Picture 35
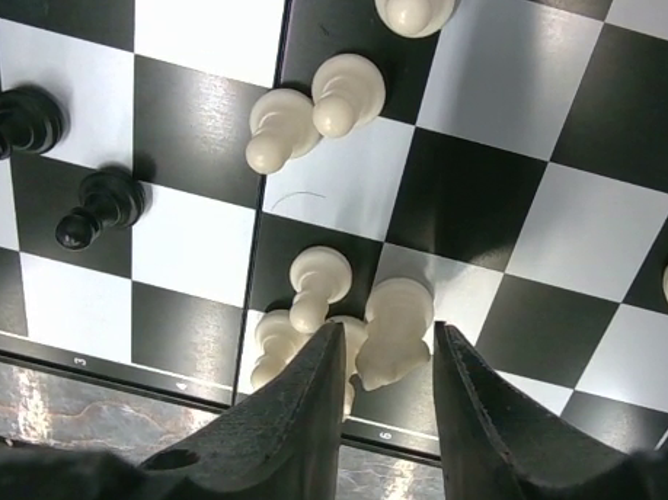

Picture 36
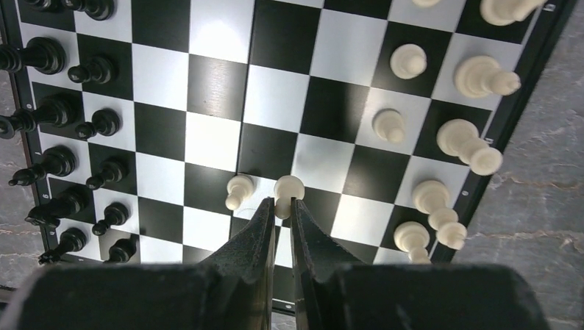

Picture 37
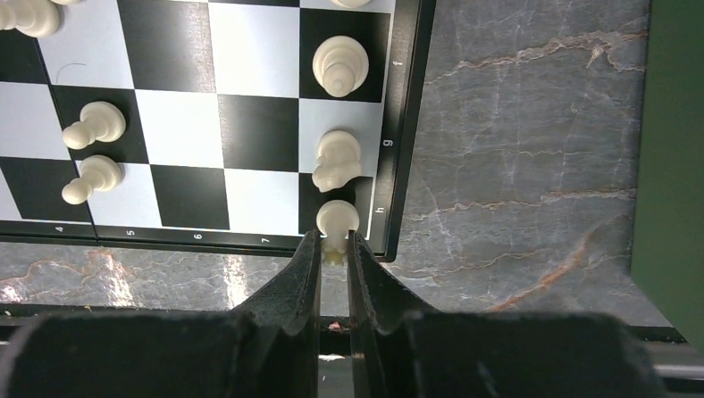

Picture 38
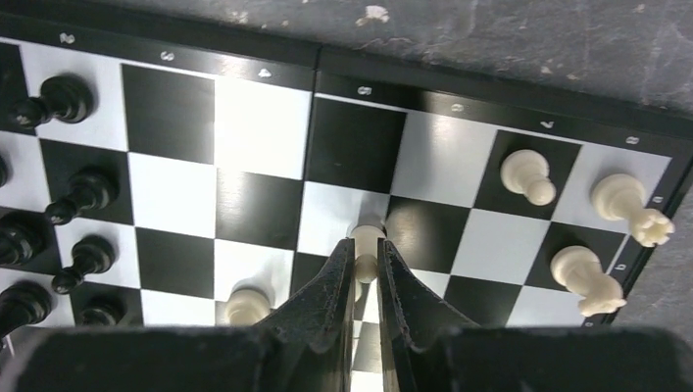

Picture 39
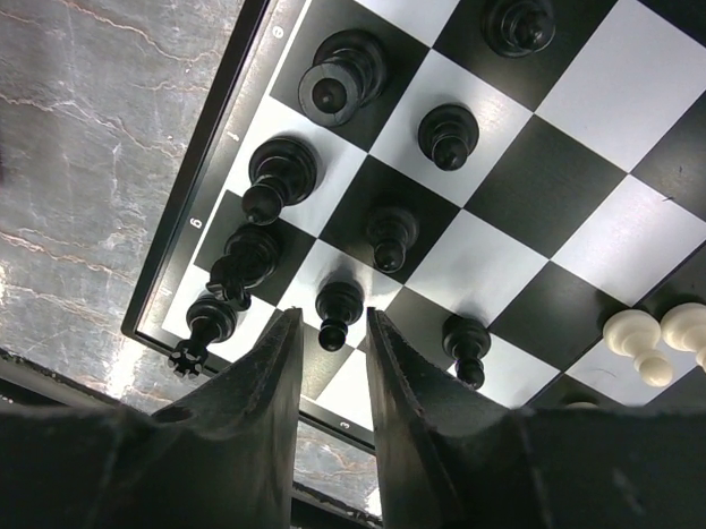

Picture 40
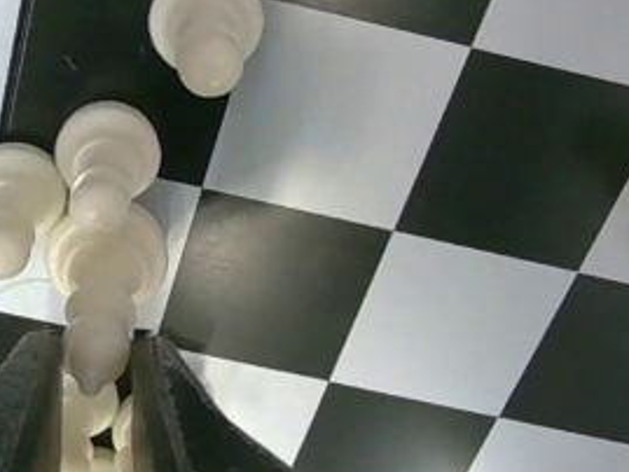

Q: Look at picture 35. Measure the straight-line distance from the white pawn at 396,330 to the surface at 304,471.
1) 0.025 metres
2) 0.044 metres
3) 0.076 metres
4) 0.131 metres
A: 3) 0.076 metres
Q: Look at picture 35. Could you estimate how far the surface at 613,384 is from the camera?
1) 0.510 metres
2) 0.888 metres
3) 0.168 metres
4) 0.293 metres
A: 3) 0.168 metres
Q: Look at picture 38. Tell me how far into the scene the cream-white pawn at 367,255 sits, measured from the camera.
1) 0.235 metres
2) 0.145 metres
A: 2) 0.145 metres
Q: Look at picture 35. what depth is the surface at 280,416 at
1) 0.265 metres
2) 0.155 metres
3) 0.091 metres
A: 3) 0.091 metres
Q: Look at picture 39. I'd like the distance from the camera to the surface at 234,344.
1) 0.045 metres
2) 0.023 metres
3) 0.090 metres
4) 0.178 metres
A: 4) 0.178 metres
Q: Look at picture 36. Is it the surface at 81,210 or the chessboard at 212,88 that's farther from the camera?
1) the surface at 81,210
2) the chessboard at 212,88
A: 1) the surface at 81,210
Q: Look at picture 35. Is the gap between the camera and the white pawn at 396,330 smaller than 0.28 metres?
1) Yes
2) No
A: 1) Yes
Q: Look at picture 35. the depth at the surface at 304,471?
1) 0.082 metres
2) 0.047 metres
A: 1) 0.082 metres
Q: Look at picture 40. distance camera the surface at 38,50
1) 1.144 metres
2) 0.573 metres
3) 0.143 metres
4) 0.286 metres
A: 3) 0.143 metres
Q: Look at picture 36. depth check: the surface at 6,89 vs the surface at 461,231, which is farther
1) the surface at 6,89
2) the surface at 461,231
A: 1) the surface at 6,89
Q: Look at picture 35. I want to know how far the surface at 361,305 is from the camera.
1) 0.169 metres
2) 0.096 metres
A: 1) 0.169 metres
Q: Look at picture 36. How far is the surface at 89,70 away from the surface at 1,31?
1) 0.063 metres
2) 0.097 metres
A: 1) 0.063 metres
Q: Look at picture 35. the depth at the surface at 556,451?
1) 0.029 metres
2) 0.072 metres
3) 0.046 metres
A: 2) 0.072 metres
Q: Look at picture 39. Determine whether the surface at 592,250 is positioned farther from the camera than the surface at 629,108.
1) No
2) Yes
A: 2) Yes
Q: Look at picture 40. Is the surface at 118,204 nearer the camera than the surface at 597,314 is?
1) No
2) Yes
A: 2) Yes
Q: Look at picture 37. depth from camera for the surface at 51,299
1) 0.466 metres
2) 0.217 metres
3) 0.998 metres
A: 2) 0.217 metres
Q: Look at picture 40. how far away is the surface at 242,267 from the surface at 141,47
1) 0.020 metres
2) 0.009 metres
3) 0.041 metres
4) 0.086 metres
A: 3) 0.041 metres
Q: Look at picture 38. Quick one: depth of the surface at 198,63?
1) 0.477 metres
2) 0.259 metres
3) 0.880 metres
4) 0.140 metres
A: 4) 0.140 metres
